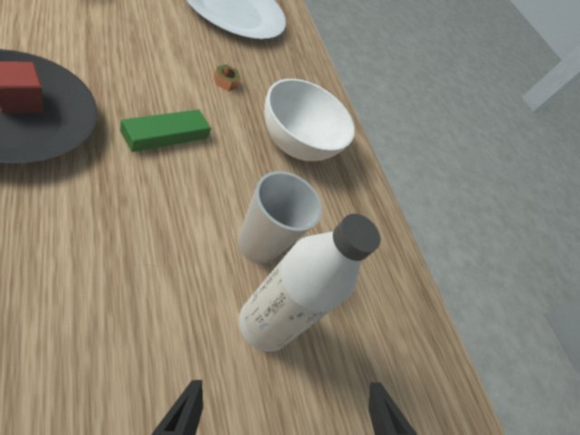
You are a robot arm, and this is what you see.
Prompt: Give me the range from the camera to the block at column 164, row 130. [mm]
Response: 460 millimetres

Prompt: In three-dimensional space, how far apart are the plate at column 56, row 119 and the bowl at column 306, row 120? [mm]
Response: 318 millimetres

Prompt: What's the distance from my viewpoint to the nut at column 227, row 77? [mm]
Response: 561 millimetres

